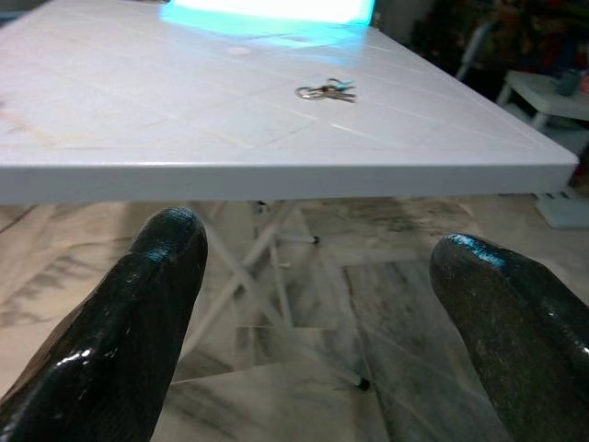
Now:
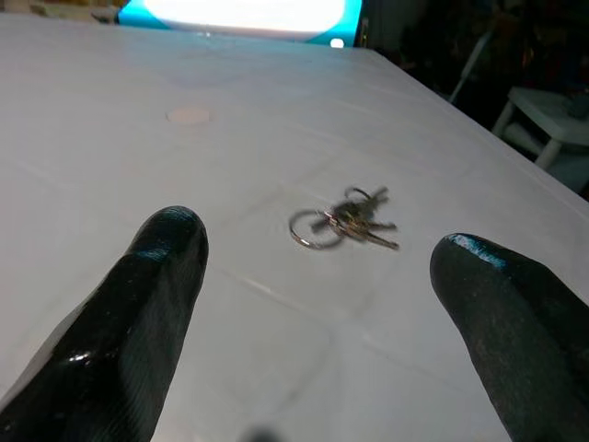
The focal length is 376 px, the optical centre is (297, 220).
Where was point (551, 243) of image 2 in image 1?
[469, 110]
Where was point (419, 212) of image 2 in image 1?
[392, 94]
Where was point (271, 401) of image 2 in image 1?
[312, 132]
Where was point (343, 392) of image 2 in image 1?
[344, 134]
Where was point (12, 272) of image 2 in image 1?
[189, 94]
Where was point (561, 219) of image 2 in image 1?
[481, 104]
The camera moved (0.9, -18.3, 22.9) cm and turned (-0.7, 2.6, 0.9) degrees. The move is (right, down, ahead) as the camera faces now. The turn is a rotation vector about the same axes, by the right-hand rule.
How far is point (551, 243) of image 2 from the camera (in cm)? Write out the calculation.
Same point in image 1: (469, 110)
Lens distortion: small
Corrected for the turn = (469, 110) rotated by (0.7, -2.6, -0.9) degrees = (448, 105)
Shift in y = 105 - 243 = -138 px
Pixels from centre = 105 - 220 = -115 px
Depth = (focal length * move down - pixels from centre * move ahead) / shift = (376 * (-18.3) - (-115) * 22.9) / (-138) = (-6880.8 - (-2633.5)) / (-138) = -4247.3 / (-138) = 30.8 cm
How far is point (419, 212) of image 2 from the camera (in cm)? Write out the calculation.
Same point in image 1: (392, 94)
Lens distortion: small
Corrected for the turn = (392, 94) rotated by (0.7, -2.6, -0.9) degrees = (372, 89)
Shift in y = 89 - 212 = -123 px
Pixels from centre = 89 - 220 = -131 px
Depth = (focal length * move down - pixels from centre * move ahead) / shift = (376 * (-18.3) - (-131) * 22.9) / (-123) = (-6880.8 - (-2999.9)) / (-123) = -3880.9 / (-123) = 31.6 cm
